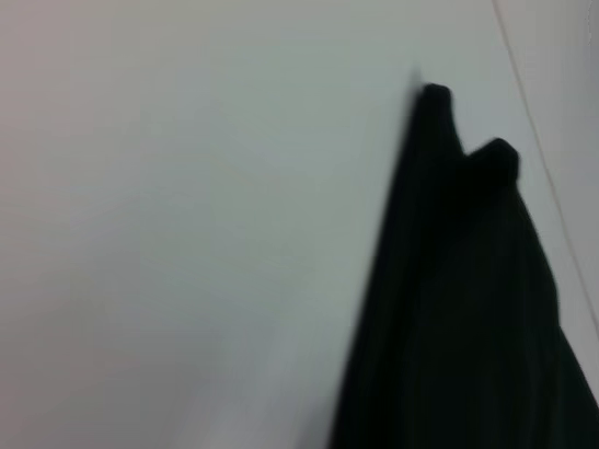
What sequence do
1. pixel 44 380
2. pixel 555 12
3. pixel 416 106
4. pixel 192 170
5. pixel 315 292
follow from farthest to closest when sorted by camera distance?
pixel 555 12 → pixel 416 106 → pixel 315 292 → pixel 192 170 → pixel 44 380

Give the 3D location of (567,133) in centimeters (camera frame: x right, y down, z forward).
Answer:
(19.6, -6.7, 50.5)

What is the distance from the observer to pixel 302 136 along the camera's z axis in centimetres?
19.9

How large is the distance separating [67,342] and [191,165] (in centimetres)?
5.2

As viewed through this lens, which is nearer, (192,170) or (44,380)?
(44,380)

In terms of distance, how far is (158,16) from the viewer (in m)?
0.156

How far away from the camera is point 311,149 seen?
0.202 metres

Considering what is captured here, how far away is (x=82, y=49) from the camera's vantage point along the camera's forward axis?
0.137m

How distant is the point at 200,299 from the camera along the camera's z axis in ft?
0.507

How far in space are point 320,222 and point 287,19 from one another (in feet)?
0.202

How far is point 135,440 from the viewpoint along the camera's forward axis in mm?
135

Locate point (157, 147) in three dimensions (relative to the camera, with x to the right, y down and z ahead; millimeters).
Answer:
(-32, -17, 150)

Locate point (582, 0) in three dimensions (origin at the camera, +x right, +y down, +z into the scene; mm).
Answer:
(245, -195, 601)

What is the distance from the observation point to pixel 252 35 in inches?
7.33

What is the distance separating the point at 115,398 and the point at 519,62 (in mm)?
352

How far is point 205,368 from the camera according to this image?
15.3 centimetres

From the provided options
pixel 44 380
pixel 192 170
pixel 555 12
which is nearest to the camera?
pixel 44 380

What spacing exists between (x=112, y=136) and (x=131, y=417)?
59mm

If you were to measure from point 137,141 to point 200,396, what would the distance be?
2.33 inches

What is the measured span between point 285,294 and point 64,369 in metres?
0.072

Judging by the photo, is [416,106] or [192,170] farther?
[416,106]

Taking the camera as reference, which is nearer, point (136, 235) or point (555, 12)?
point (136, 235)

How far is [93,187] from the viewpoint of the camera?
0.135 meters
